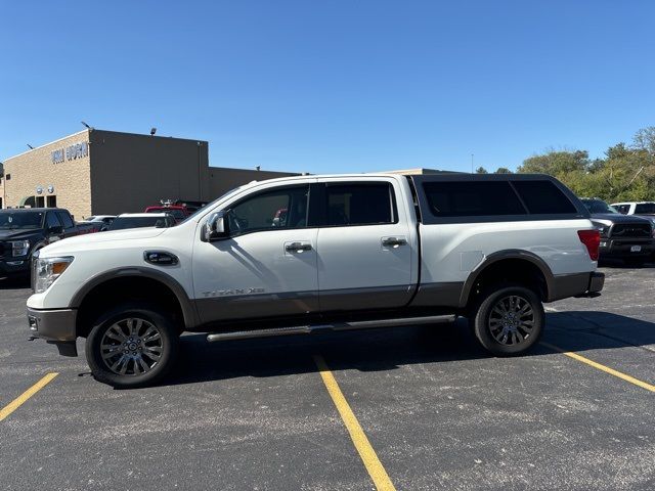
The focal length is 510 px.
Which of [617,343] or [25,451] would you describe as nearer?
[25,451]

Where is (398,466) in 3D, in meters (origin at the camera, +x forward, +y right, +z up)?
(3.45, 0.48, -1.49)

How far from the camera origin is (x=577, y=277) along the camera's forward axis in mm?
5984

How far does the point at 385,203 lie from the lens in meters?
5.64

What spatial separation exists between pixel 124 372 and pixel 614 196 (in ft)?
169

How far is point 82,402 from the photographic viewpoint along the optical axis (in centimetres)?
476

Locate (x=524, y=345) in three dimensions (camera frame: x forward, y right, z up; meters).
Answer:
(5.87, 2.26, -1.15)

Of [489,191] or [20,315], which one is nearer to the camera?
[489,191]

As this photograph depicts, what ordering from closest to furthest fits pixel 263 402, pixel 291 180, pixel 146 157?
pixel 263 402 < pixel 291 180 < pixel 146 157

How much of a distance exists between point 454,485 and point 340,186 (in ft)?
10.8

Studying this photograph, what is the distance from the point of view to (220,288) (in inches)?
202

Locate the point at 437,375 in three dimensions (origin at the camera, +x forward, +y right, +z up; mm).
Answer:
(5293, 1139, -1351)

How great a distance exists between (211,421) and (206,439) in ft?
1.06

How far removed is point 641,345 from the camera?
6.37 metres

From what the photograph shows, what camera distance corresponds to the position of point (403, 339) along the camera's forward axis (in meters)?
6.83

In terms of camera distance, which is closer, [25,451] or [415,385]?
[25,451]

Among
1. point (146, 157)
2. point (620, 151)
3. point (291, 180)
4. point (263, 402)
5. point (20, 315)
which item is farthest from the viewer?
point (620, 151)

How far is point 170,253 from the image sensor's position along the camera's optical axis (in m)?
5.05

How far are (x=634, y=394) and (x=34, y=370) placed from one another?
20.5ft

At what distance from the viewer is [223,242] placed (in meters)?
5.14

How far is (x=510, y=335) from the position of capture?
589 cm

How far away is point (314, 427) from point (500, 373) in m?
2.26

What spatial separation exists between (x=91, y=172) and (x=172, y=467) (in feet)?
106
